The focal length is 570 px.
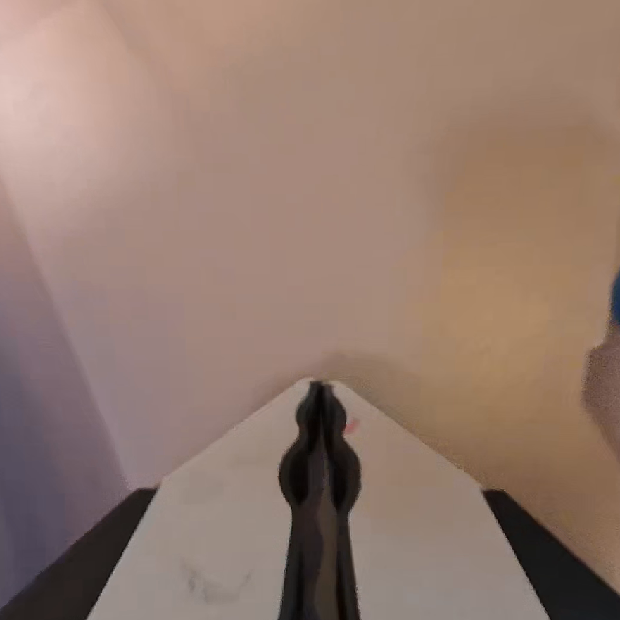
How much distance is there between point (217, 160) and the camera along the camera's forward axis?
20.0cm

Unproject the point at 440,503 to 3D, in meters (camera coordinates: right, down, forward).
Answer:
(0.022, 0.032, 0.087)

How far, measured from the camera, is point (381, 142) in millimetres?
187

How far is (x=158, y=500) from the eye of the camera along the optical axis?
0.09 m

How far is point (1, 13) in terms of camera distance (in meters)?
0.26

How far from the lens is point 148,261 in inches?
7.43

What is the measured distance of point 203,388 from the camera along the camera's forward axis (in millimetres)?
164

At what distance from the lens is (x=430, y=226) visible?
170 millimetres

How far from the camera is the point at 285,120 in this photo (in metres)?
0.20

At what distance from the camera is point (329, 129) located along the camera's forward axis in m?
0.19
